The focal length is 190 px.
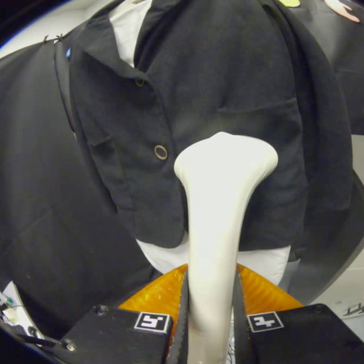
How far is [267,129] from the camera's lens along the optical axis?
0.596 feet

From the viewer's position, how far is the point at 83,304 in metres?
0.828

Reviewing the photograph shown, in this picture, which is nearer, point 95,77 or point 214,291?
point 214,291

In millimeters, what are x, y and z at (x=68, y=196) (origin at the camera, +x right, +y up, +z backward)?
(-595, -75, -827)

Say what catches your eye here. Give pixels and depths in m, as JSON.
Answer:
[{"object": "cream-white plastic garment steamer", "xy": [217, 223], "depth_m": 0.119}, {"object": "black button-up jacket", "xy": [209, 96], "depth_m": 0.184}, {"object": "round metal snap button", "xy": [160, 152], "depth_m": 0.243}]

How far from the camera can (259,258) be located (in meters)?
0.252

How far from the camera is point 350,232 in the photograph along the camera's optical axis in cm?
18.2

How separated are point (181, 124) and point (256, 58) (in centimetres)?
12.9

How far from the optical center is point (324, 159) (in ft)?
0.641

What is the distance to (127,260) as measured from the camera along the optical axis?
1150 millimetres

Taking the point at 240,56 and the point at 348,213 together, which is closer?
the point at 240,56

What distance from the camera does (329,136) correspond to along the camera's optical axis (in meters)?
0.175

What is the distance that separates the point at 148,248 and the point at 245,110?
0.328 meters

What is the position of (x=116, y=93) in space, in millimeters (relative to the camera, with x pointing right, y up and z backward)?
(-101, 147, -229)

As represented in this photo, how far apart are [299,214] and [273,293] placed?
0.164 m

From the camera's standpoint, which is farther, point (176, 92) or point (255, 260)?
point (255, 260)

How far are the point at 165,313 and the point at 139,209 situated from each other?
237 mm

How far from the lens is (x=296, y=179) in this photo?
18.8 centimetres
